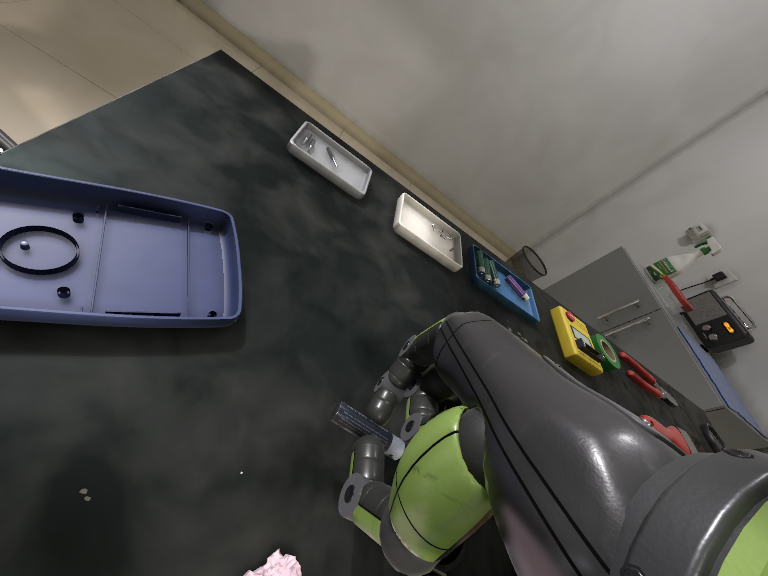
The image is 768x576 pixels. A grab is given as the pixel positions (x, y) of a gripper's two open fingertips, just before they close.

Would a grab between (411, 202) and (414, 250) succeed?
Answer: Yes

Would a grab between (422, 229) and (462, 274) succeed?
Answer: Yes

